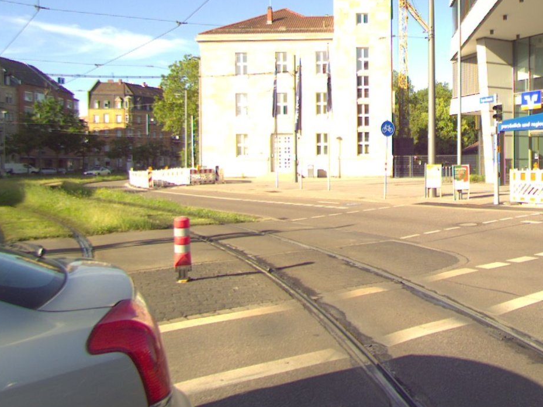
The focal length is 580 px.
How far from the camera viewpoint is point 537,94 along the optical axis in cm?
3023

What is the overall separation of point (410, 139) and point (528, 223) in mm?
57938

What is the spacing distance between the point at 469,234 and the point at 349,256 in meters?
3.31

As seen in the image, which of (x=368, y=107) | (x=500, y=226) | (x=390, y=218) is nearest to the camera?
(x=500, y=226)

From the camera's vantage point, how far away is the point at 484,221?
12721mm

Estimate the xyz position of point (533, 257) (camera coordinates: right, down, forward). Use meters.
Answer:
(3.81, 0.78, 8.02)

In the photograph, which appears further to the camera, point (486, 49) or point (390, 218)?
point (486, 49)

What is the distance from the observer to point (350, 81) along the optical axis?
48811 millimetres

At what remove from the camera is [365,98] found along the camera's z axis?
160 feet

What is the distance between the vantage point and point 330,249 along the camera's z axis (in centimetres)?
999

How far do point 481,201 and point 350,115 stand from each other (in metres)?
31.9

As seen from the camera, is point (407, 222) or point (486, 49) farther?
point (486, 49)

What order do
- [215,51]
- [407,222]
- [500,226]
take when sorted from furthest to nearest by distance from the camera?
1. [215,51]
2. [407,222]
3. [500,226]

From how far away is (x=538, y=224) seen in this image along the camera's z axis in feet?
38.4

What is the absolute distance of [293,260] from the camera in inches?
348

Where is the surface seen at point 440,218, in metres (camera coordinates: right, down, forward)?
(4.18, 0.37, 14.01)

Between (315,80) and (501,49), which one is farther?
(315,80)

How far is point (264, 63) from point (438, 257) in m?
45.3

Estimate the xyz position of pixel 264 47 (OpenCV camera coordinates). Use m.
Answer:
(-0.53, -13.32, 51.70)

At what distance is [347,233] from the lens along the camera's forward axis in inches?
479

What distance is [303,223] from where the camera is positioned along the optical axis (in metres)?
14.3

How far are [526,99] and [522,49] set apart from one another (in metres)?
3.08

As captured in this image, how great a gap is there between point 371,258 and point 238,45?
46028 millimetres
